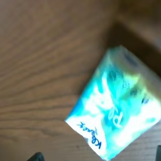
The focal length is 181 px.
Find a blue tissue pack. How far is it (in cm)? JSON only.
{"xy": [118, 103], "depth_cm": 10.8}
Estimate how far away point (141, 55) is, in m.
0.123
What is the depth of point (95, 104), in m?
0.118
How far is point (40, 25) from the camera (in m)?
0.156
